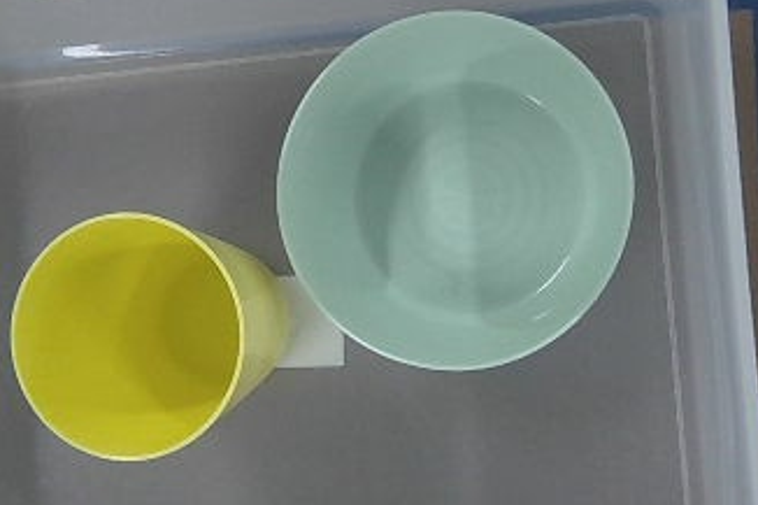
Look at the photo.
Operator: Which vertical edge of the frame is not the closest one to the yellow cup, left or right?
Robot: Right.
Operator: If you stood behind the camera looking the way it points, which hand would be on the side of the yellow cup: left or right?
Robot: Left.
